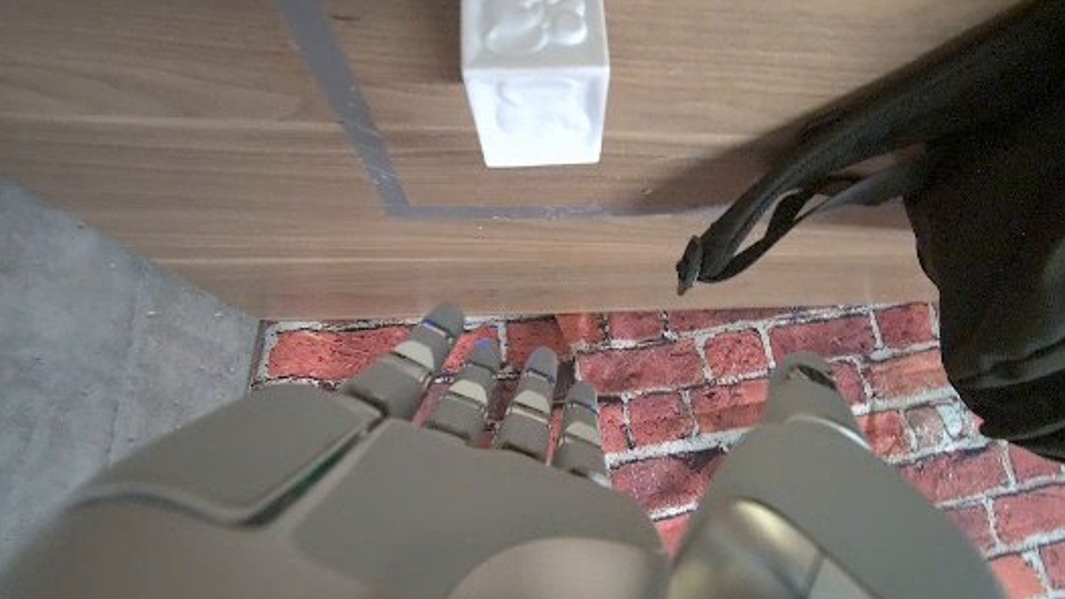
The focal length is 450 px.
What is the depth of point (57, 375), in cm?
31.1
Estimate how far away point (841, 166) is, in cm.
28.5
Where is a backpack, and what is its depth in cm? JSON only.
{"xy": [1053, 185], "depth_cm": 22.0}
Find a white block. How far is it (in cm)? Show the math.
Position in the image: (537, 71)
Edge pixels: (462, 65), (608, 65)
Size in the image = 608 − 462 = 146 px
Physical size ≈ 5.2 cm
Depth = focal length × physical size / size in the image = 450 × 5.2 / 146 = 16.0 cm
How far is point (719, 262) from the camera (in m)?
0.300
